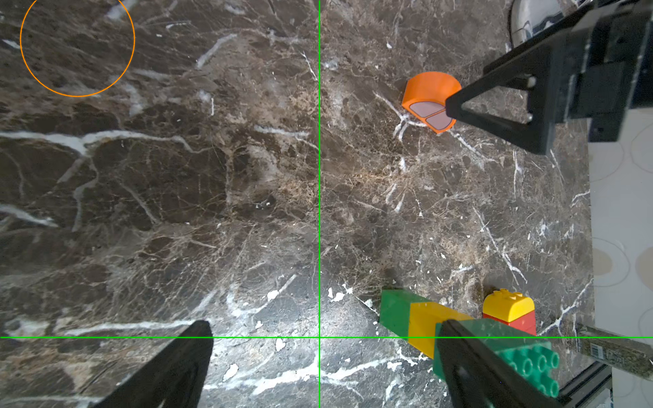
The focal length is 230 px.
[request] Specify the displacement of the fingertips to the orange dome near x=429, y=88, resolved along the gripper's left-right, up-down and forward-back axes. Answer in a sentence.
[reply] Relative to the gripper's fingertips, the orange dome near x=429, y=88 is positioned 110 mm right, 82 mm up and 200 mm forward.
